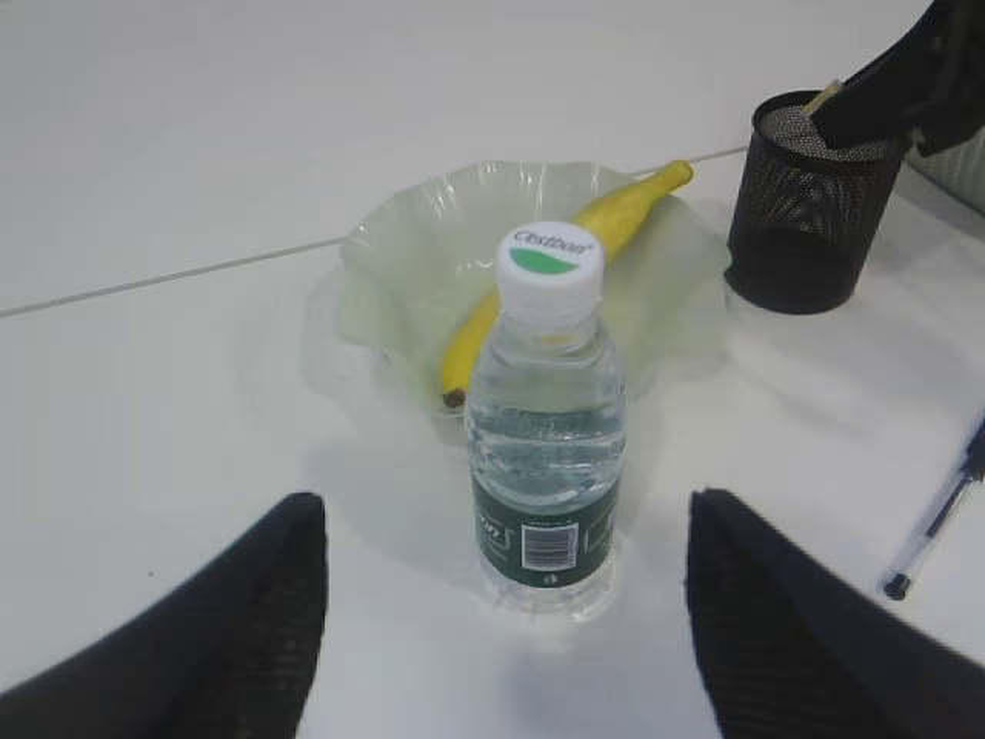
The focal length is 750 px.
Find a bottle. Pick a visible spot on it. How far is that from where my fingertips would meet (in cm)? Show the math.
Where the fingertips would meet: pixel (507, 543), depth ≈ 12.0 cm
Bottle: pixel (545, 404), depth ≈ 24.5 cm
Forward = object depth − fingertip depth = 24.5 − 12.0 = 12.5 cm
Right of the fingertips ≈ 1.5 cm
Down from the fingertips ≈ -1.2 cm
Straight-line distance = √(forward² + right² + down²) = √(12.5² + 1.5² + (-1.2)²) = 12.6 cm
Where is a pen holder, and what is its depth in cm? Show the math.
Location: (811, 199)
Edge pixels: (741, 181), (875, 232)
Apparent size = √((875 − 741)² + (232 − 181)²) = 143 px
True size ≈ 7.8 cm
Depth = focal length × true size ÷ apparent size = 750 × 7.8 ÷ 143 = 40.9 cm
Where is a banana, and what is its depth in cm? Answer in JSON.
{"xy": [613, 216], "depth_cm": 44.1}
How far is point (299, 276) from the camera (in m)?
0.498
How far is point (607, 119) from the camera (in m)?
0.632
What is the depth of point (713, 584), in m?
0.106
